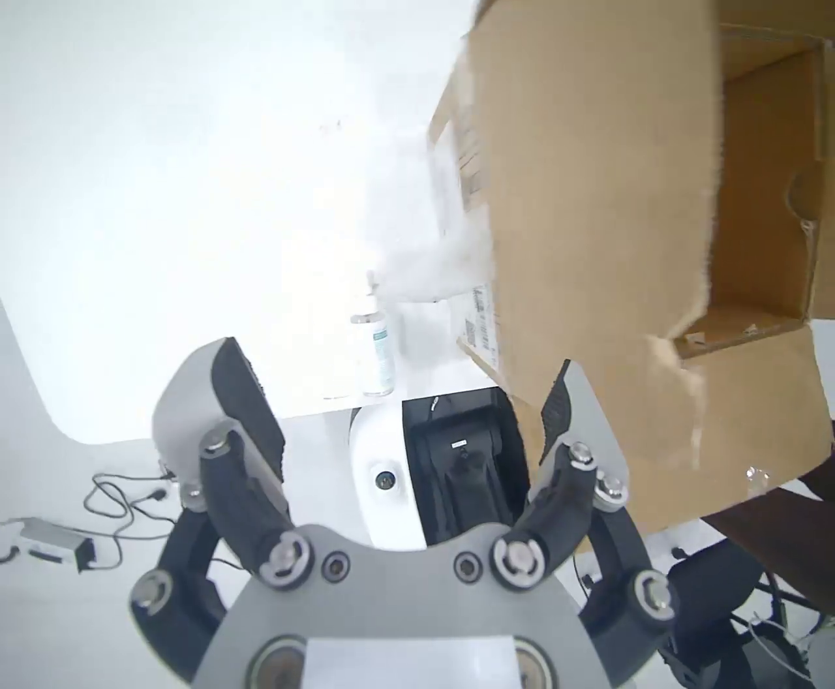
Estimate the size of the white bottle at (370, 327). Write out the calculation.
Actual size ≈ 12.0 cm
Edges: (365, 289), (379, 396)
Apparent size = √((379 − 365)² + (396 − 289)²) = 108 px
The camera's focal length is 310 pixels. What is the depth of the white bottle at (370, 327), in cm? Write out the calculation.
Distance from the camera = focal length × actual size / apparent size = 310 × 12.0 / 108 = 34.4 cm
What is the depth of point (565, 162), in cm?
13.9
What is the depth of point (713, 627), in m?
0.957
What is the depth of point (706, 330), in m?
0.259
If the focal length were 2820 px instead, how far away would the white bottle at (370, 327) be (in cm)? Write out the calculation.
Distance from the camera = focal length × actual size / apparent size = 2820 × 12.0 / 108 = 313.3 cm
